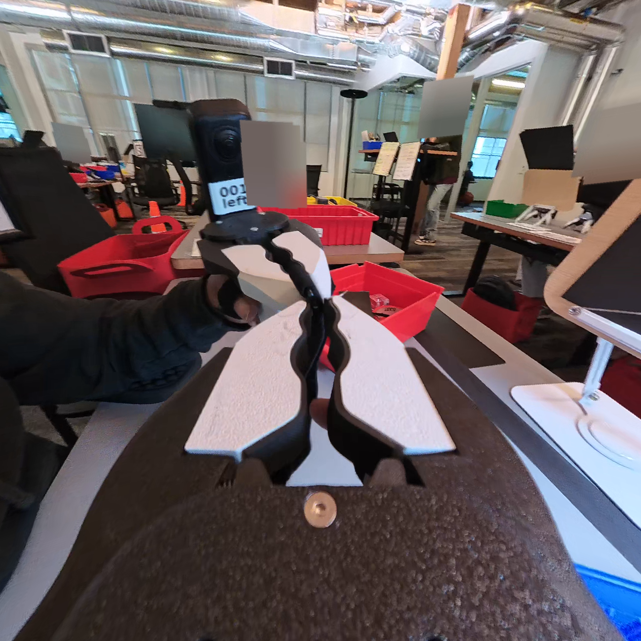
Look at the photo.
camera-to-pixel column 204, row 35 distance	14.6ft.
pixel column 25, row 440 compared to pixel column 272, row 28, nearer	Pixel column 25, row 440.
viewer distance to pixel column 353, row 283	2.2ft.
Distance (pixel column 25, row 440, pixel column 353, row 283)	2.0ft.
